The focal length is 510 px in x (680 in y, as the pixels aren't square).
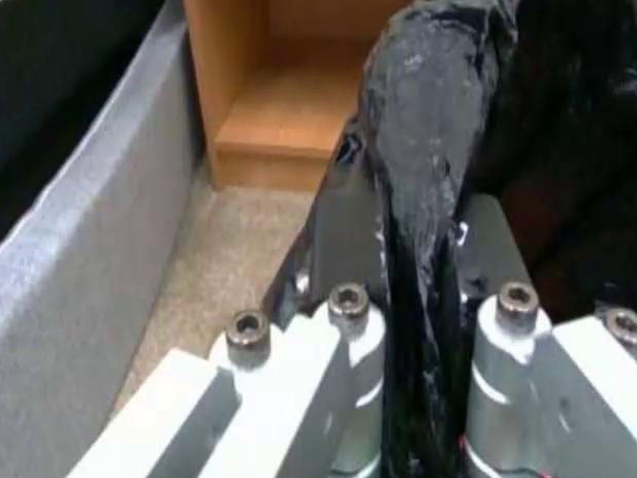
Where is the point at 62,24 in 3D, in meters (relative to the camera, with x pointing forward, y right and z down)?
(0.525, -0.263, -0.167)

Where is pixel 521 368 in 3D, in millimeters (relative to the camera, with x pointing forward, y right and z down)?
(86, 35, 17)

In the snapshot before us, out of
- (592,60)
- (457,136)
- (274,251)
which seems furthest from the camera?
(274,251)

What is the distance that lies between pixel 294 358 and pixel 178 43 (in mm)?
678

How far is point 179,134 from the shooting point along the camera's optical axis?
0.704 meters

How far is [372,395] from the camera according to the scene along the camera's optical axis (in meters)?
0.093

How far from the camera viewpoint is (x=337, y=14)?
0.937 meters

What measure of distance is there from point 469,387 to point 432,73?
0.058 m

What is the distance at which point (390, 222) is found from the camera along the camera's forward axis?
4.34 inches

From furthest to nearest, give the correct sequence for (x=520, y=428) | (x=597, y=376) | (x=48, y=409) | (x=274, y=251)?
(x=274, y=251) > (x=48, y=409) > (x=520, y=428) > (x=597, y=376)

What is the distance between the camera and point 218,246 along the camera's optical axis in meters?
0.715

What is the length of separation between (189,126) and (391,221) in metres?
0.677

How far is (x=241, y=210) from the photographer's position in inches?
29.84

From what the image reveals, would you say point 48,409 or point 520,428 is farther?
point 48,409

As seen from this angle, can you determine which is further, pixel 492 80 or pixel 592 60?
pixel 592 60

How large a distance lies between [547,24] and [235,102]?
698mm

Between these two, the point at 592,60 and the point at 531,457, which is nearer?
the point at 531,457

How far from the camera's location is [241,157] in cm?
76.4

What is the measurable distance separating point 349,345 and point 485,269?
0.030 m

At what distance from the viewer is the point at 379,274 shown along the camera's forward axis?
0.322ft

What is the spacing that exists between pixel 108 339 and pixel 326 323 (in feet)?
1.658

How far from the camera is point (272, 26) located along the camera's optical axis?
0.973m

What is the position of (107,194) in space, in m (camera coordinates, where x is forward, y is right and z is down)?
(0.514, -0.208, -0.034)
